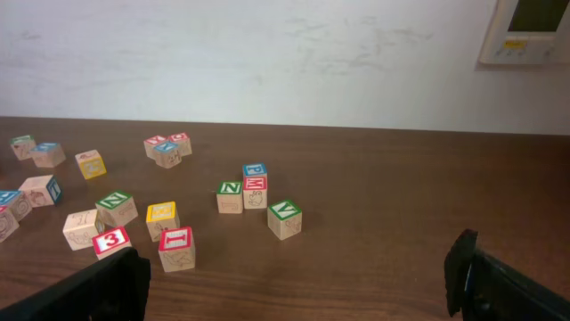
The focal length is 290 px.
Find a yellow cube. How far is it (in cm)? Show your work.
Location: (90, 160)
Edge pixels: (86, 152), (95, 176)
Apparent span = sqrt((95 - 86)^2 + (176 - 152)^2) = 26 px
Actual span: about 4.0 cm
Distance from the camera = focal length * actual span / apparent span = 290 * 4.0 / 26 = 44.6 cm
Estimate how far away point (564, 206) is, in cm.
39.2
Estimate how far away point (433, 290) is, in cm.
27.8
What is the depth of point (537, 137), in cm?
58.1
